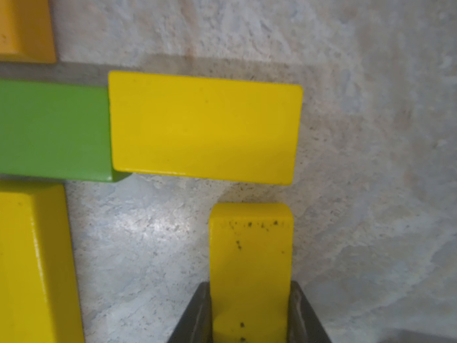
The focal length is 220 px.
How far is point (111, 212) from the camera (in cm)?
9.4
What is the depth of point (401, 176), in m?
0.087
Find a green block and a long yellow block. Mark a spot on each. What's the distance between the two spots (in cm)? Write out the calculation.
Green block: pixel (29, 128), depth ≈ 7.3 cm
Long yellow block: pixel (13, 215), depth ≈ 8.2 cm
Offset across the image ≈ 3.2 cm
Depth offset = 8.2 - 7.3 = 0.9 cm
Straight-line distance = √(offset across the image² + depth offset²) = √(3.2² + 0.9²) = 3.3 cm
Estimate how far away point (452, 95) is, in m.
0.081
